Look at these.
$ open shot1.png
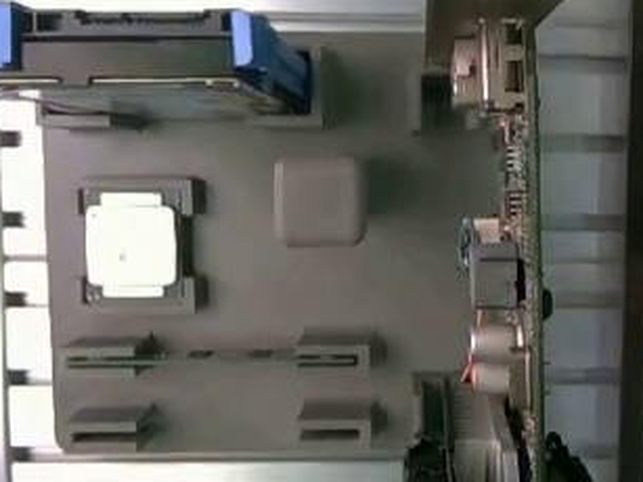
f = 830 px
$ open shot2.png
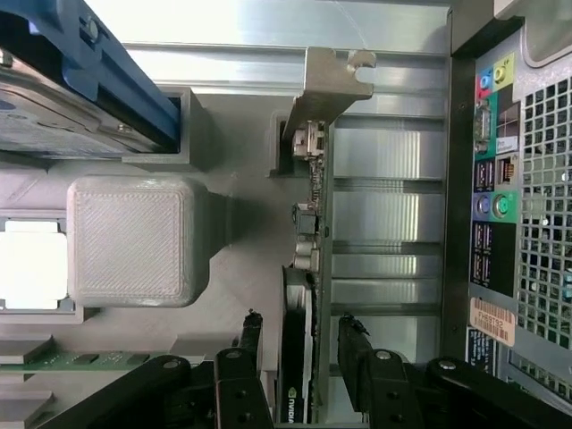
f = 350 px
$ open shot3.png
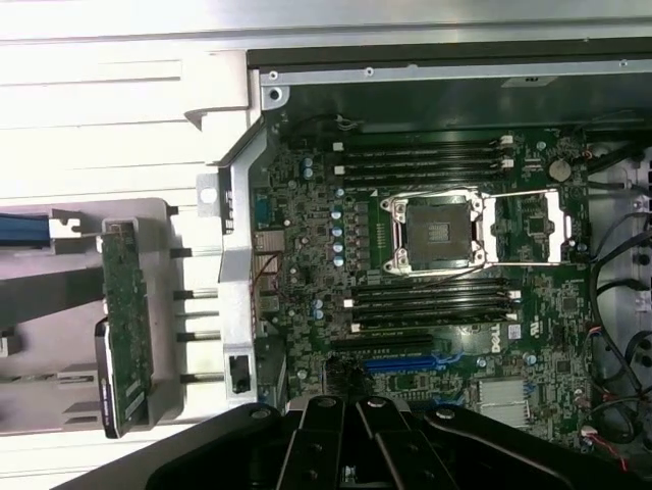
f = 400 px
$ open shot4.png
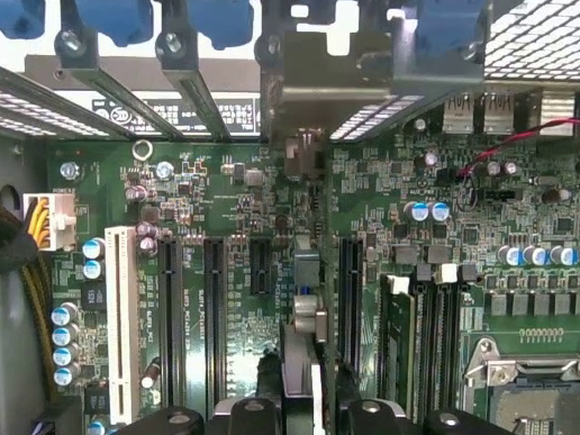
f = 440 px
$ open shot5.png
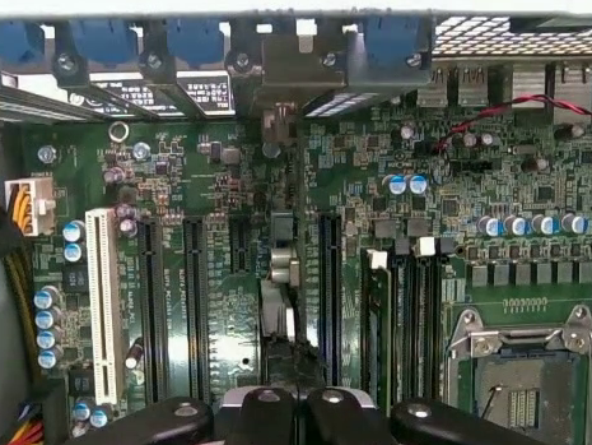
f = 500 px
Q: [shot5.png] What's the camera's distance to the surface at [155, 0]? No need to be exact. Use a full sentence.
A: The distance from the camera to the surface at [155, 0] is 0.07 meters.
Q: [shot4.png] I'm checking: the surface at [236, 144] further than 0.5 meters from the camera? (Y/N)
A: N
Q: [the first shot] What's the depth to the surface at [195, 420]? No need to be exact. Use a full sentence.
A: The z-distance from the camera to the surface at [195, 420] is 0.43 meters.
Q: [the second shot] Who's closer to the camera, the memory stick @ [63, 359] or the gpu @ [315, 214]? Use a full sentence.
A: Of the memory stick @ [63, 359] and the gpu @ [315, 214], the shallower in depth is the gpu.
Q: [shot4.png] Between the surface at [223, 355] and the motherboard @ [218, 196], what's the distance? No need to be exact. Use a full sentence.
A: The actual distance between the surface at [223, 355] and the motherboard @ [218, 196] is close to 0.07 meters.
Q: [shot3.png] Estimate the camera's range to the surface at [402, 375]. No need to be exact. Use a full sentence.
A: Judging by eye, the surface at [402, 375] is 0.37 meters from the camera.
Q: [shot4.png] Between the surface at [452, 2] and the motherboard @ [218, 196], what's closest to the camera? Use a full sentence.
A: In the depth comparison of the surface at [452, 2] and the motherboard @ [218, 196], the closer one is the surface at [452, 2].
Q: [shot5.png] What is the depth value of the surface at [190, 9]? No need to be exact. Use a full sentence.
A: The depth of the surface at [190, 9] is 0.07 meters.
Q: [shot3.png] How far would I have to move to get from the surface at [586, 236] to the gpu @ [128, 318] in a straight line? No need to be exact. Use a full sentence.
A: Measured in 3D, the distance from the surface at [586, 236] to the gpu @ [128, 318] is 0.40 meters.
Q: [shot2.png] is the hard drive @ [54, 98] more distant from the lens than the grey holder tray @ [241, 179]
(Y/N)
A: N
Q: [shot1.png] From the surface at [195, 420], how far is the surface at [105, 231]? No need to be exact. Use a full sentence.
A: Measured point to point, the surface at [195, 420] and the surface at [105, 231] are 0.10 meters apart.
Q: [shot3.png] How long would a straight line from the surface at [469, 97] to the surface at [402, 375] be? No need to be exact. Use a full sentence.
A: The distance of the surface at [469, 97] from the surface at [402, 375] is about 0.24 meters.
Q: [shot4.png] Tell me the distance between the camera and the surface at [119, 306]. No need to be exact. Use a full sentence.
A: The z-distance from the camera to the surface at [119, 306] is 0.19 meters.
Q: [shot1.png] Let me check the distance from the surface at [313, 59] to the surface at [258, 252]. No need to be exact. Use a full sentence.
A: The surface at [258, 252] lies at a distance from the surface at [313, 59] of about 0.10 meters.
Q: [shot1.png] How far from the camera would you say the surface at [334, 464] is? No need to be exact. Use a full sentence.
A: Seen from the camera, the surface at [334, 464] lies at a depth of 0.43 meters.
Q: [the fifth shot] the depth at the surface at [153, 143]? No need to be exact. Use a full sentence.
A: Looking through the camera, the surface at [153, 143] is about 0.22 meters away.
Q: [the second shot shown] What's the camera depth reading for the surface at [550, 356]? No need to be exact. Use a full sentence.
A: The estimated depth of the surface at [550, 356] from the camera is 0.15 meters.
